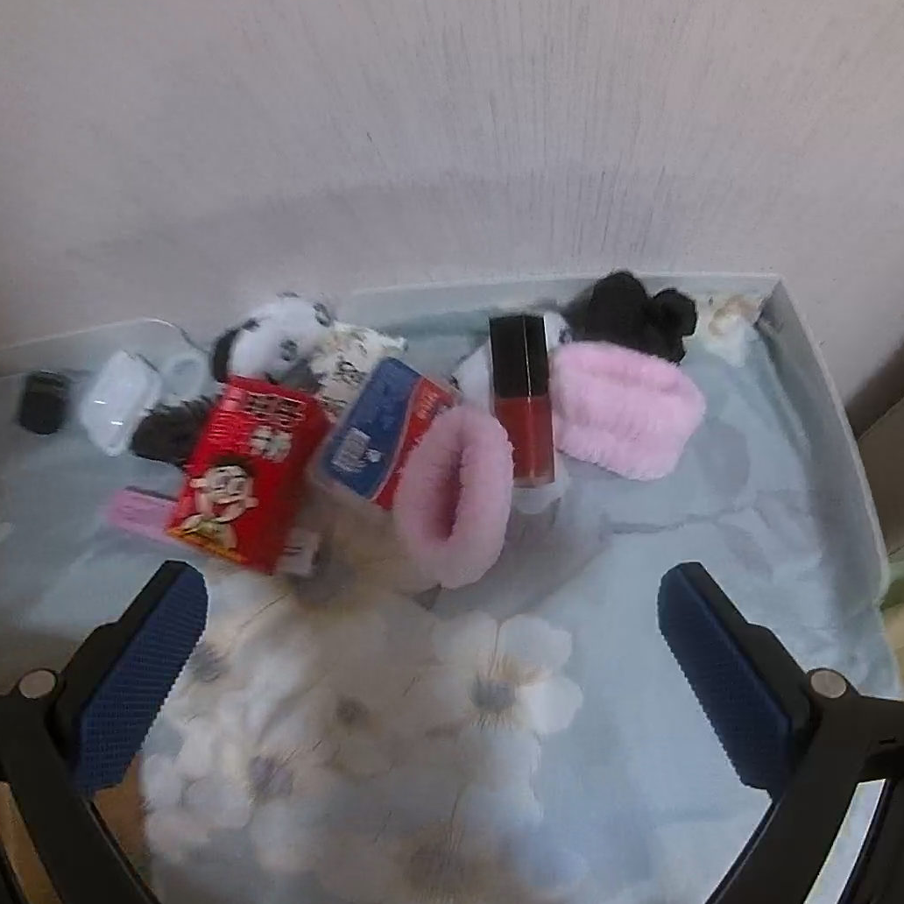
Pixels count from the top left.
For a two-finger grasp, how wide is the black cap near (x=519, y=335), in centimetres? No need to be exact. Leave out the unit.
3
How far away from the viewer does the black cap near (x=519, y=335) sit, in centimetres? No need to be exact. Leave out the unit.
26
